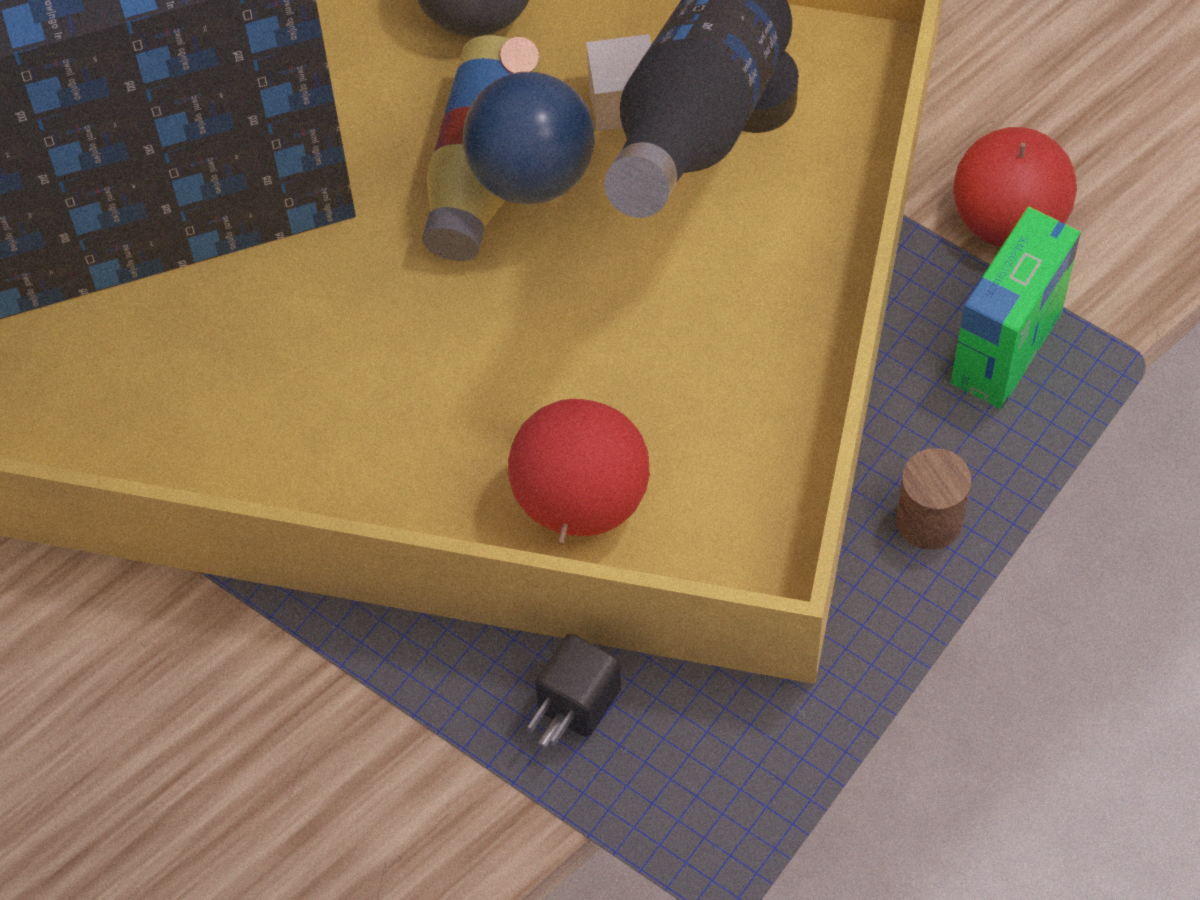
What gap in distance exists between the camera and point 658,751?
4.349 ft

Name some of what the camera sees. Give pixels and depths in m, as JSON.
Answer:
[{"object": "ball", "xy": [528, 138], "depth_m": 1.379}, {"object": "bottle", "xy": [693, 95], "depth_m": 1.316}]

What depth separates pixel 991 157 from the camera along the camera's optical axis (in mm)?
1414

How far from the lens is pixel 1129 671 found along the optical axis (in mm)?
1990

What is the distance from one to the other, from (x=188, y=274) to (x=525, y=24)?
0.768ft

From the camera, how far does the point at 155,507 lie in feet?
4.330

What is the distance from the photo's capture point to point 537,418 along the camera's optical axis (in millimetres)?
1341

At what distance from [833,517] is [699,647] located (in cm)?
9.3

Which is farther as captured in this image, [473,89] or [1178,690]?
[1178,690]

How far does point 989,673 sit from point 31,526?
0.843 metres

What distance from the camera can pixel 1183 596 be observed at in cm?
201.7

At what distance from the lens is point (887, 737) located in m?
1.971

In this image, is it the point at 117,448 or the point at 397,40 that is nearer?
the point at 117,448

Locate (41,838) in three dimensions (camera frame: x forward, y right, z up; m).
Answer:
(1.313, -0.262, -0.182)

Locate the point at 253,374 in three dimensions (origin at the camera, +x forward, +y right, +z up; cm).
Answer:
(142.5, -17.6, 3.8)

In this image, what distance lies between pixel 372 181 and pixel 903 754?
2.255ft

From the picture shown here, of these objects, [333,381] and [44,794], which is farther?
[333,381]

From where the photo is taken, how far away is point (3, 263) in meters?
1.403
